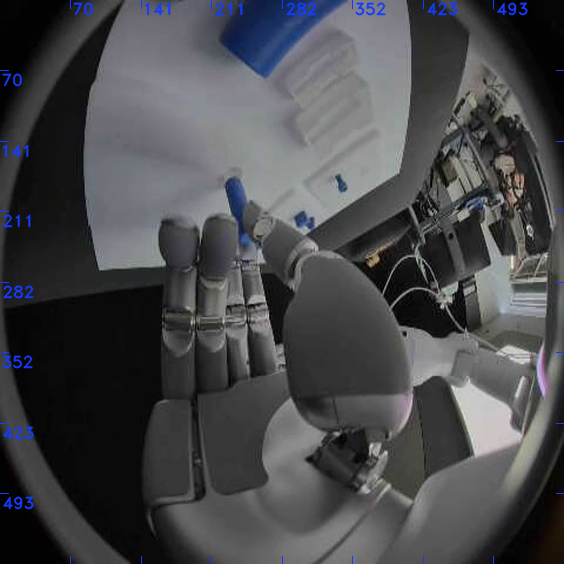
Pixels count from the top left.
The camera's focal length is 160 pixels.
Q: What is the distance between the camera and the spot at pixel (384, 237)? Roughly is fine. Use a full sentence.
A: From the viewpoint of this photo, the spot at pixel (384, 237) is 113 centimeters away.
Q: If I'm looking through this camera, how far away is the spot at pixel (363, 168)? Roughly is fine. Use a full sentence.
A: The spot at pixel (363, 168) sits 19 centimeters from the camera.
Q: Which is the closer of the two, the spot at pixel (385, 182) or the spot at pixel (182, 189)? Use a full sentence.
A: Looking at the spot at pixel (385, 182) and the spot at pixel (182, 189), the camera sits closer to the spot at pixel (182, 189).
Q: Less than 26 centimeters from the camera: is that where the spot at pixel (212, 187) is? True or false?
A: true
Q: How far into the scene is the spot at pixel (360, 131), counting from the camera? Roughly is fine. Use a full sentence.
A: Relative to the camera, the spot at pixel (360, 131) sits at a depth of 13 centimeters.
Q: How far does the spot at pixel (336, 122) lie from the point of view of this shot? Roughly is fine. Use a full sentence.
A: The distance between the lens and the spot at pixel (336, 122) is 12 centimeters.
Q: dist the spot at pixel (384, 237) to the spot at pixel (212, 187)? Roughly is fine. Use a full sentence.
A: A string stretched from the spot at pixel (384, 237) to the spot at pixel (212, 187) would measure 141 centimeters.
